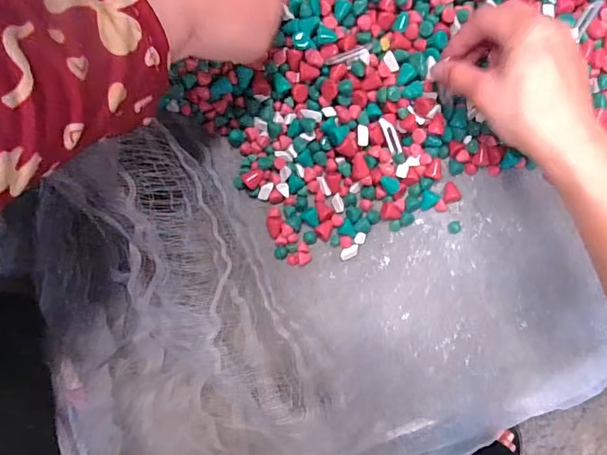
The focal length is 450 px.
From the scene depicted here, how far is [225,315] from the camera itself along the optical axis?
297 millimetres

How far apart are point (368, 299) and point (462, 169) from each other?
0.133 meters

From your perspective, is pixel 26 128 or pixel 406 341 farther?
pixel 406 341

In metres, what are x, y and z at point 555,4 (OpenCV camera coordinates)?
(0.207, -0.182, 0.356)

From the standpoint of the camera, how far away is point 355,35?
36.1 centimetres

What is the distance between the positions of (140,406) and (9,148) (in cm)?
24.6

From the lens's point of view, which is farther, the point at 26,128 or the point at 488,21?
the point at 488,21

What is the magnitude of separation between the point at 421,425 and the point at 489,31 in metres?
0.307

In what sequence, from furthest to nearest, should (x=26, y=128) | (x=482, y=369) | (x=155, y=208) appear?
(x=482, y=369)
(x=155, y=208)
(x=26, y=128)

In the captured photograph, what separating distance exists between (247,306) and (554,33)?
264 millimetres

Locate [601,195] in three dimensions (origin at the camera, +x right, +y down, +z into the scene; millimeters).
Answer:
(171, -18, 240)

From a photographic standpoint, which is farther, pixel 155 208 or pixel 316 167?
pixel 316 167

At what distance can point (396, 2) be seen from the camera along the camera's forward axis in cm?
35.4

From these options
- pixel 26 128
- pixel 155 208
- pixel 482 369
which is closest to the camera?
pixel 26 128

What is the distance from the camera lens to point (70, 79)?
20.8 cm

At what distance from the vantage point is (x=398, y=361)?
13.98 inches

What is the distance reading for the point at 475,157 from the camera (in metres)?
0.349

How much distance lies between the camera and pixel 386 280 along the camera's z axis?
36.9 centimetres

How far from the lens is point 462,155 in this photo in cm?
35.1

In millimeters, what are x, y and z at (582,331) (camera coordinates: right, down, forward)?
(232, 86, 343)

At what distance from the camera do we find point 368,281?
0.372 meters

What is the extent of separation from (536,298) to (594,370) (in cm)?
8.0

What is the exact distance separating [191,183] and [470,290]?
228 mm
